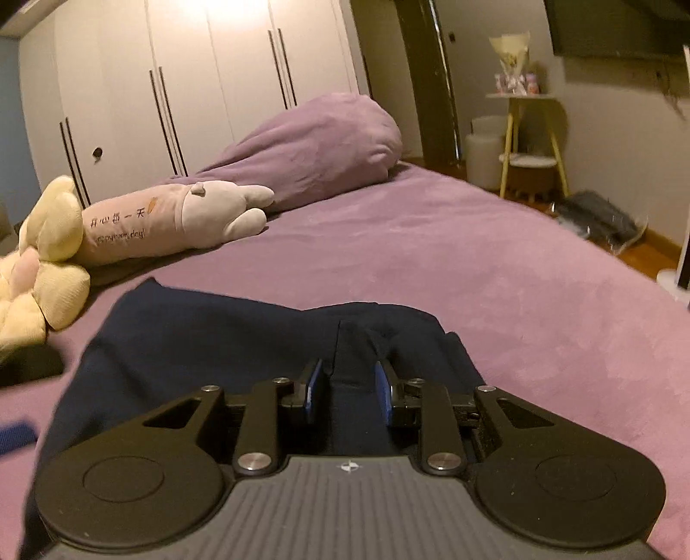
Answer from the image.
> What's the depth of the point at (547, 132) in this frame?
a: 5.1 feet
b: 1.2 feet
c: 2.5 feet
a
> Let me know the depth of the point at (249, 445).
0.2 feet
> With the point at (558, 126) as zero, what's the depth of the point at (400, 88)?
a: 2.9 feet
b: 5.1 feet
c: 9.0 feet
b
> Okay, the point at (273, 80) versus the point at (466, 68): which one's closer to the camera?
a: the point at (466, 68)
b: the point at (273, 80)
b
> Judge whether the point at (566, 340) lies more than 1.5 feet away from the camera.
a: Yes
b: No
b
